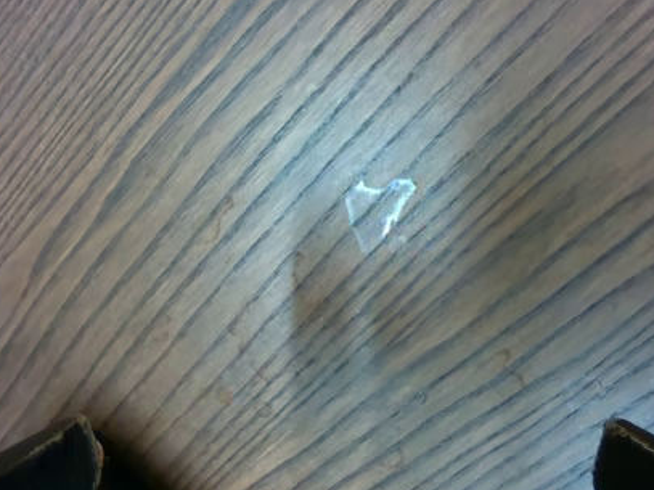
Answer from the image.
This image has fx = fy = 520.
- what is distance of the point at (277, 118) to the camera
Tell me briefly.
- Somewhere near 17.5 cm.
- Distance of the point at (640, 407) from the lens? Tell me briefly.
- About 16.1 cm.
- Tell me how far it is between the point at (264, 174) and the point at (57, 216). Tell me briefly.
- Just about 8.4 cm.
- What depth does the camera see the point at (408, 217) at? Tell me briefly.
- Somewhere near 17.0 cm.
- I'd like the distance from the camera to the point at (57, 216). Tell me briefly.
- I'd estimate 19.9 cm.
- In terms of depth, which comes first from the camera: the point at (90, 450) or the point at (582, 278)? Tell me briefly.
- The point at (90, 450) is closer.
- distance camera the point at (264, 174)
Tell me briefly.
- It's 17.9 cm away.
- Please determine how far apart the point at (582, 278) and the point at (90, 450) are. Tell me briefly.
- ~14.2 cm
